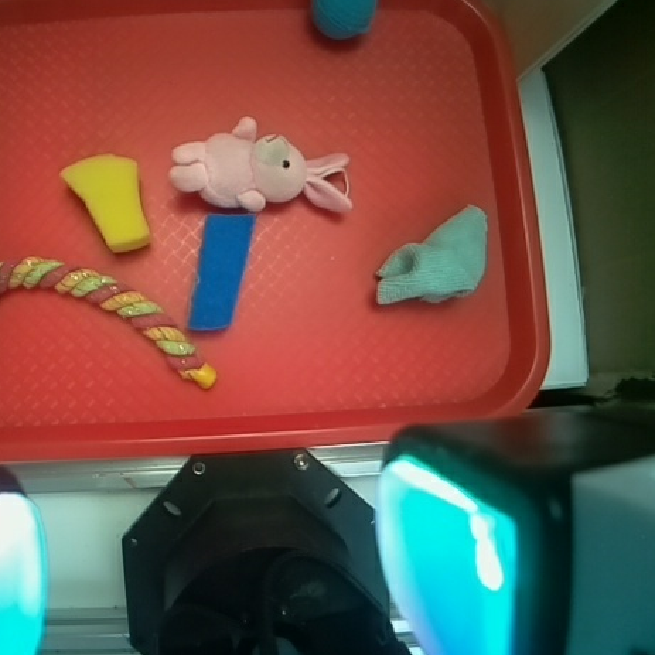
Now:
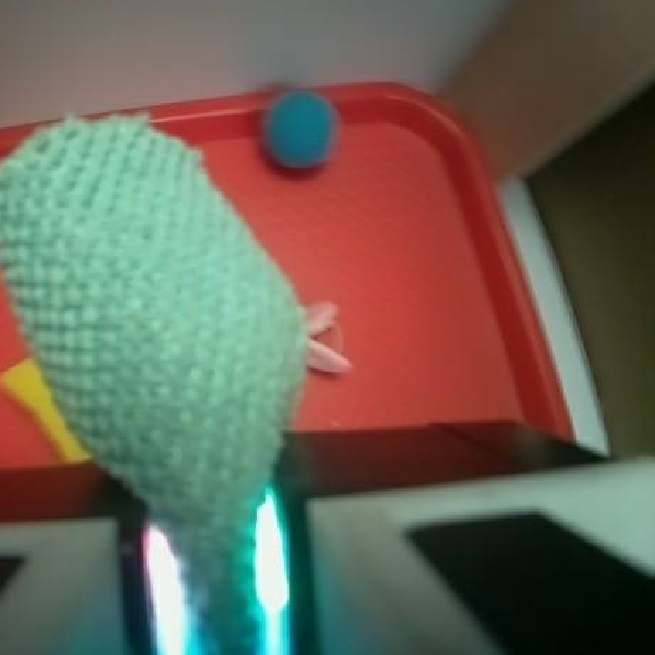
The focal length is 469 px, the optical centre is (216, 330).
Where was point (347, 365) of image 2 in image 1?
[349, 206]
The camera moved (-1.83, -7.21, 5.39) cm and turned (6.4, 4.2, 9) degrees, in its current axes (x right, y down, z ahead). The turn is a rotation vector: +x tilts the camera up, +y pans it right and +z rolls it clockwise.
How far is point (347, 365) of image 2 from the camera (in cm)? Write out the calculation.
In image 1: (349, 206)
Lens distortion: small
Without the rotation = (349, 206) rotated by (-6.4, -4.2, -9) degrees = (294, 246)
Disparity in y = 246 − 365 = -119 px
Pixels from centre = 246 − 330 = -84 px
Depth = (focal length × move down − pixels from centre × move ahead) / disparity = (469 × (-7.21) − (-84) × 5.39) / (-119) = (-3381.49 − (-452.76)) / (-119) = -2928.73 / (-119) = 24.6 cm
